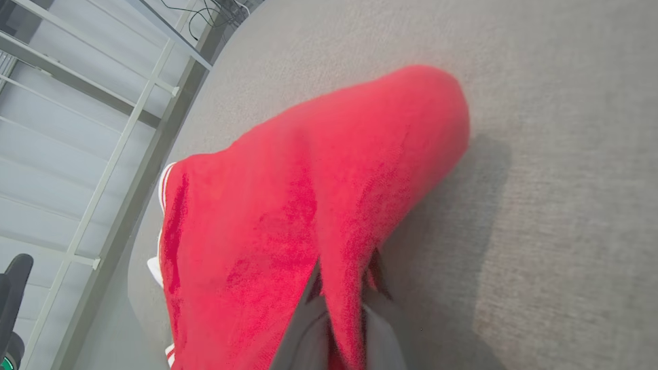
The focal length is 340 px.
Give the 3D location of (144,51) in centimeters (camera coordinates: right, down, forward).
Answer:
(-84.0, -60.9, 154.4)

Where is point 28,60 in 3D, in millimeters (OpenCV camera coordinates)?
(-1180, -491, 1315)

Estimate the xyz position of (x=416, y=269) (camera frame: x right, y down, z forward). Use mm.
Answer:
(32, 31, 119)

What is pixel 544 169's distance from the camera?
3.91 inches

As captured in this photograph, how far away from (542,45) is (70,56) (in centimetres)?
178.7

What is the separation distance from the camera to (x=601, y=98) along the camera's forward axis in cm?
9.5

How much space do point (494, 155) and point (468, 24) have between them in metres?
0.07

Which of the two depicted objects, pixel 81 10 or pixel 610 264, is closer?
pixel 610 264

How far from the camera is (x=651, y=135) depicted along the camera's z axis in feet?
0.27

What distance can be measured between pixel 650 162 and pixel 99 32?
1.84 m

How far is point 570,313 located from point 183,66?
1.83m

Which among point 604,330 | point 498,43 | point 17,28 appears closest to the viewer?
point 604,330

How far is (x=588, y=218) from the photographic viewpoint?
3.38 inches

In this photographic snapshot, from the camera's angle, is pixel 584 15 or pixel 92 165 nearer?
pixel 584 15

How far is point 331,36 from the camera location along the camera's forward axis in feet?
0.85

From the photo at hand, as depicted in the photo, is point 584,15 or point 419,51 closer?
point 584,15

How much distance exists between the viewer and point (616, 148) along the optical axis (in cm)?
8.7

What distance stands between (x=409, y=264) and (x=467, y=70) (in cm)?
8.4

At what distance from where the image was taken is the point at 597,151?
0.298 ft

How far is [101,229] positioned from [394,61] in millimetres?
1763

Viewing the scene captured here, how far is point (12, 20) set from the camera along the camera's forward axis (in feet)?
4.16

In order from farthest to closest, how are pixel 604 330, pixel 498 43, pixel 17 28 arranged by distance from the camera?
pixel 17 28, pixel 498 43, pixel 604 330

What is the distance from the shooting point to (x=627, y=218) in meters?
0.08
